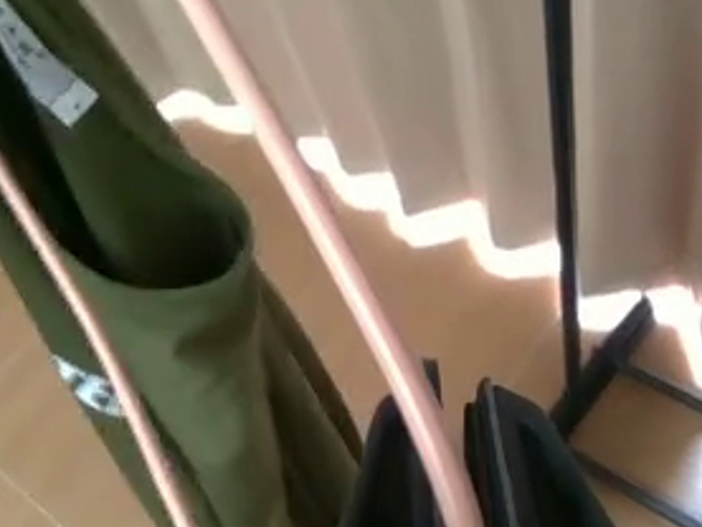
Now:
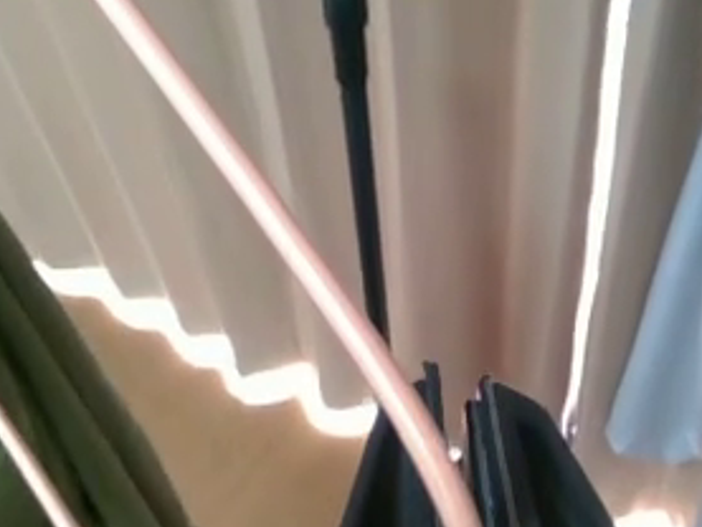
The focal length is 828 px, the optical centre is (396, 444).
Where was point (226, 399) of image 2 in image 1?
[391, 241]
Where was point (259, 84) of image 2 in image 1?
out of view
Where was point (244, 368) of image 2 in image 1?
[410, 208]
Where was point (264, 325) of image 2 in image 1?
[433, 161]
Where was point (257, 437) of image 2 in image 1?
[424, 280]
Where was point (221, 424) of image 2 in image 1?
[386, 267]
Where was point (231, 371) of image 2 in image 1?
[396, 211]
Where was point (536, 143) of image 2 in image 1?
out of view
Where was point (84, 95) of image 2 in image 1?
out of view
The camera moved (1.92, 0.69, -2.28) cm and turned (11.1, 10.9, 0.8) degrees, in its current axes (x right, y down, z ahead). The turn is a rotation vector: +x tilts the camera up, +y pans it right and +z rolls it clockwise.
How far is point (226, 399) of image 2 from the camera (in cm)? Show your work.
In image 1: (391, 241)
Lens distortion: small
With the camera's turn undone = (391, 241) rotated by (-11.1, -10.9, -0.8) degrees = (232, 405)
Disparity in x = 232 - 226 = 6 px, too small to triangulate
Estimated depth ≈ 141.6 cm
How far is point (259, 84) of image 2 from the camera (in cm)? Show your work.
In image 1: out of view, so can't triangulate
Estimated depth ≈ 90.2 cm
